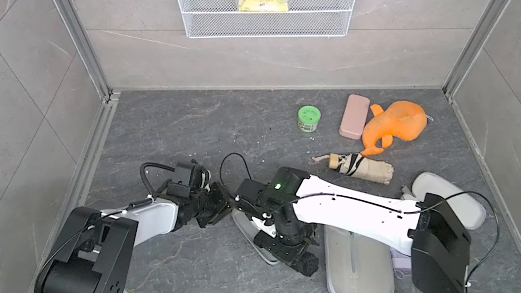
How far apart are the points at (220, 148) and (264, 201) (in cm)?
51.1
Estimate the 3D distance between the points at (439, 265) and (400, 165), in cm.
62.3
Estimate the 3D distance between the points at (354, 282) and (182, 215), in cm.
43.6
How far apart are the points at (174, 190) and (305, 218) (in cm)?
31.4
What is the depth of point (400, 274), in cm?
84.7
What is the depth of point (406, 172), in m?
1.032
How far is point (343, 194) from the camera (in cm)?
54.4
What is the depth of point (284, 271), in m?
0.854
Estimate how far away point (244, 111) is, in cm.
118.0
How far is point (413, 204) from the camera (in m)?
0.501
